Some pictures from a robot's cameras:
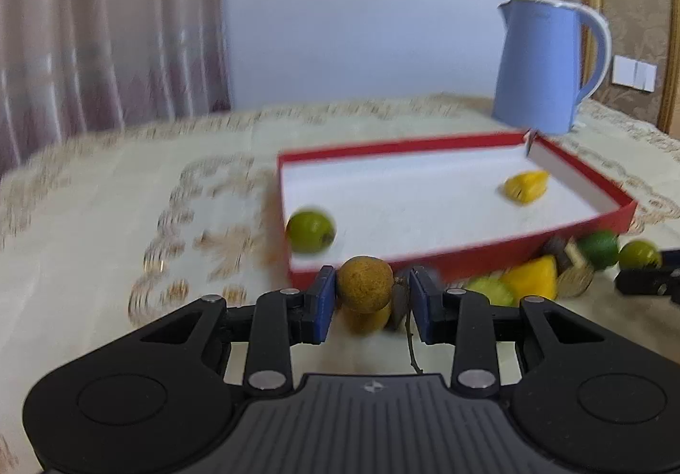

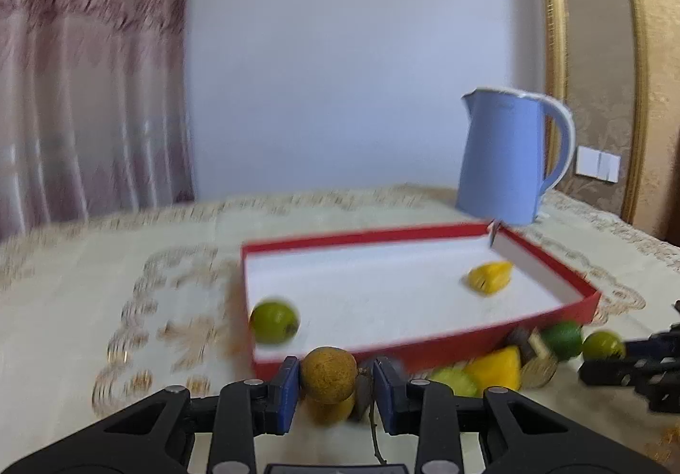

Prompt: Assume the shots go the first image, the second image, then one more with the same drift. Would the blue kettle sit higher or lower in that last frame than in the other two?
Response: lower

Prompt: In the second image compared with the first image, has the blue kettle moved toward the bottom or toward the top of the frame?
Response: toward the bottom

